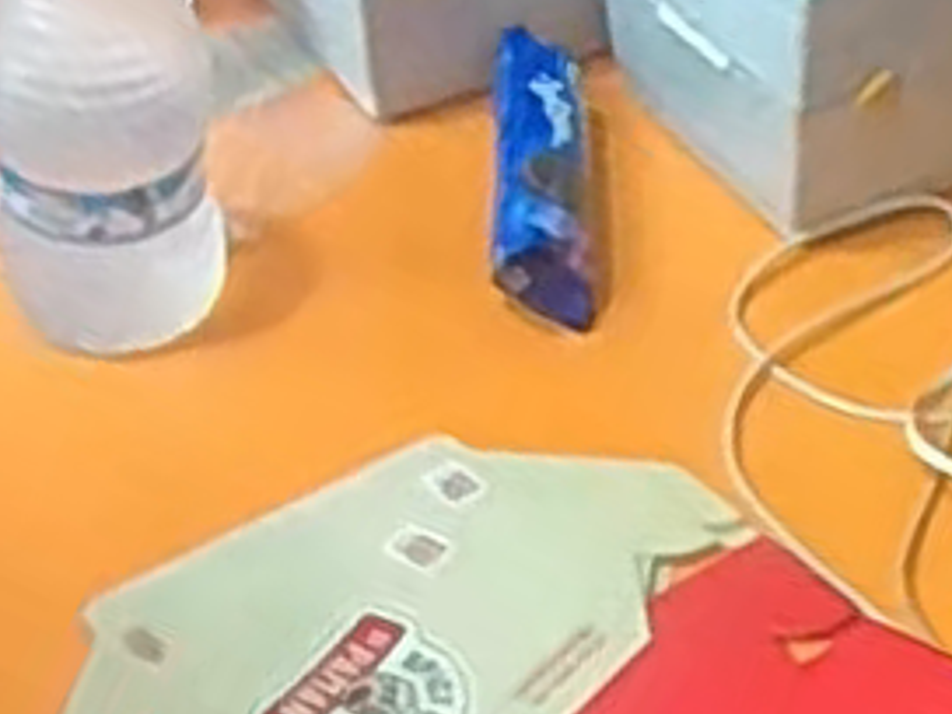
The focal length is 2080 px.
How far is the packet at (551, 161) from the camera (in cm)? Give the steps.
Endpoints: (546, 41), (546, 324)
Real size: about 13.1 cm
Size in pixels = 324 - 41 = 283 px
Depth = focal length * real size / size in pixels = 2080 * 13.1 / 283 = 96.3 cm
